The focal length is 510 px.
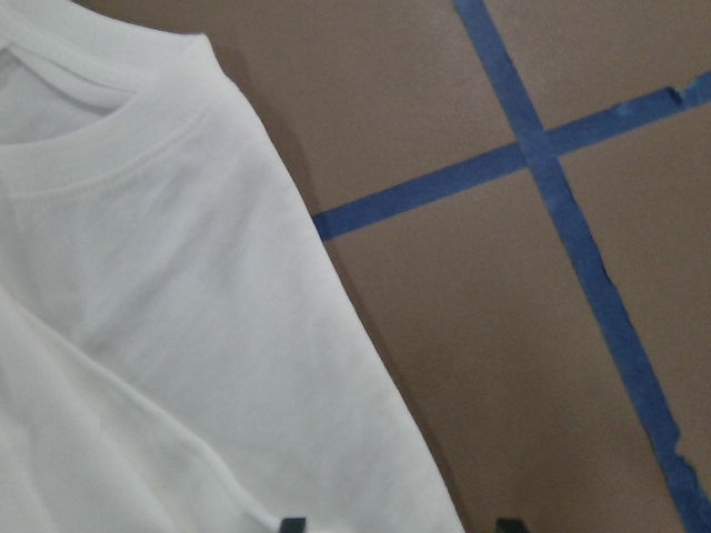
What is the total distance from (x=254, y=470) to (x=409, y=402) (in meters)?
0.05

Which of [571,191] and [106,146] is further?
[106,146]

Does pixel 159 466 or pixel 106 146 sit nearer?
pixel 159 466

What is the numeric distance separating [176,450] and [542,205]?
0.467ft

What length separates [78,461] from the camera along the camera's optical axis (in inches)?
6.57

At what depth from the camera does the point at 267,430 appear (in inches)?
6.43

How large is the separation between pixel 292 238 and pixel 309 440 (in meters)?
0.07

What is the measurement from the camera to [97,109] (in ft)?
0.64

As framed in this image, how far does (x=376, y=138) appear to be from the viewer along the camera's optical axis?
0.589 feet

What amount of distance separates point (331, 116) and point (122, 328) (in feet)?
0.34

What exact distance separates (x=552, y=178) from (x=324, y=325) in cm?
8.9

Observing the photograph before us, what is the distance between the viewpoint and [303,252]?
0.17 meters

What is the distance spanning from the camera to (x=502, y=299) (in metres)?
0.16

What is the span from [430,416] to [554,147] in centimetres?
9.7

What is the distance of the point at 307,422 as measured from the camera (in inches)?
6.38

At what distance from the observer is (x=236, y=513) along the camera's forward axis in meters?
0.16

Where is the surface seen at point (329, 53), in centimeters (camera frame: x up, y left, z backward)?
(7.7, 1.0, -18.8)

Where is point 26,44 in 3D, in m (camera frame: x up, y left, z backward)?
(0.088, 0.132, -0.204)

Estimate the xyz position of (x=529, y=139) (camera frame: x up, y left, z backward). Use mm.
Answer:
(42, -58, -173)

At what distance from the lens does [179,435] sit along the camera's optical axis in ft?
0.55
